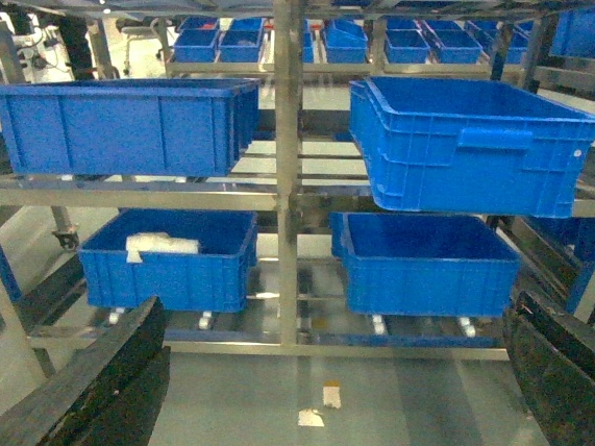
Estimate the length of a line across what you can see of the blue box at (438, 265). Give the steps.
Physical size ~ 43.1 cm
Edge pixels: (343, 263), (518, 267)
Size in the image = sqrt((518 - 343)**2 + (267 - 263)**2) = 175 px
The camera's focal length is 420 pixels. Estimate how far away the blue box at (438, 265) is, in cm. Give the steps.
Distance from the camera = focal length * physical size / size in the image = 420 * 43.1 / 175 = 103.4 cm
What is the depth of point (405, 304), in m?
1.08
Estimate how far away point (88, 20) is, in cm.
129.4
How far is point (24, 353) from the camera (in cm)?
103.3
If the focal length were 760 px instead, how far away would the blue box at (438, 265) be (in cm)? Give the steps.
Distance from the camera = focal length * physical size / size in the image = 760 * 43.1 / 175 = 187.2 cm
